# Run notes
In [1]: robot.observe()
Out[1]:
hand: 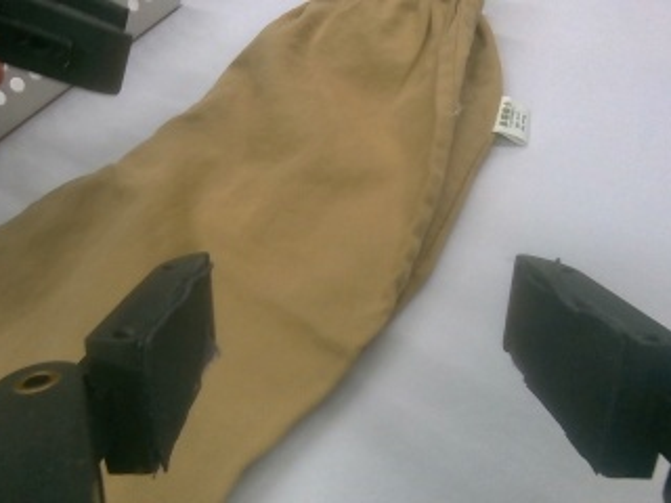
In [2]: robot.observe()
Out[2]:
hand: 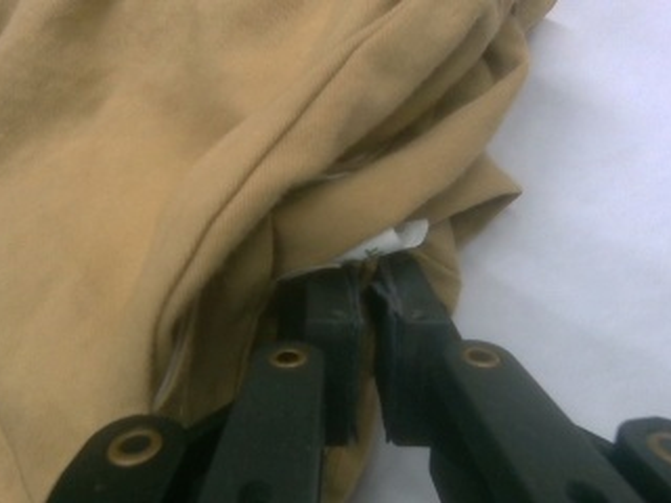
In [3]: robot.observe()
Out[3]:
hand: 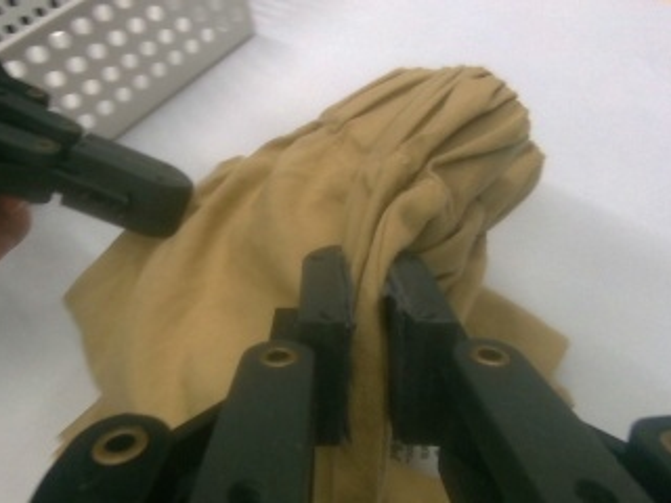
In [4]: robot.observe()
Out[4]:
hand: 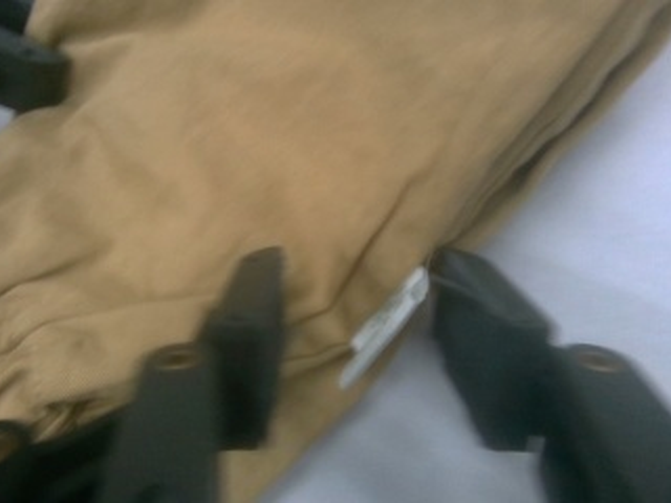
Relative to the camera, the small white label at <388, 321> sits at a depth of 8.9 cm.
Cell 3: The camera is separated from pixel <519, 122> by 11.1 cm.
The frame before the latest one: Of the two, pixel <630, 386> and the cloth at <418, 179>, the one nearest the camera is the cloth at <418, 179>.
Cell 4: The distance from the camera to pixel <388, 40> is 11.0 cm.
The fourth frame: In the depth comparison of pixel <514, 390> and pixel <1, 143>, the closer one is pixel <514, 390>.
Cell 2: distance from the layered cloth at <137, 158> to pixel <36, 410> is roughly 5.4 cm
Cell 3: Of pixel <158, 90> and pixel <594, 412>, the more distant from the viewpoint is pixel <158, 90>.
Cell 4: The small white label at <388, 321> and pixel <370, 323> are 0.4 cm apart.
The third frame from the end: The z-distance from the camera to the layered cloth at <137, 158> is 9.8 cm.
